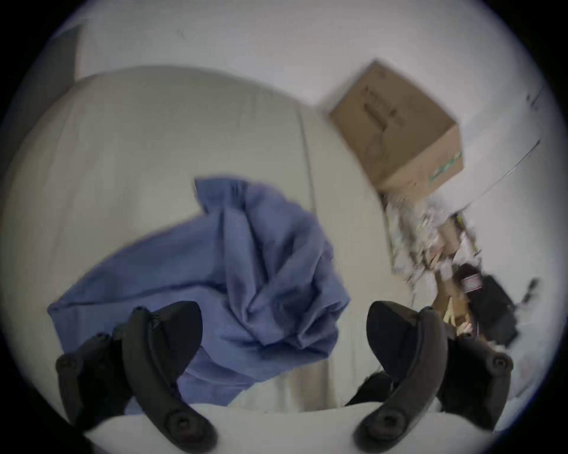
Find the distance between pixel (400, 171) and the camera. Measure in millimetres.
Approximately 561 millimetres.

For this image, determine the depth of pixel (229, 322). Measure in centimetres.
The camera is 17.2 centimetres from pixel (229, 322).

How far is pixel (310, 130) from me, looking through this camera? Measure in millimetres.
I'd say 571 millimetres.

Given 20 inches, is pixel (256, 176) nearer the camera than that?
yes

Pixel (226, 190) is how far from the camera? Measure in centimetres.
Its depth is about 26.1 centimetres.

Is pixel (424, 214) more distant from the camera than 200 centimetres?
no

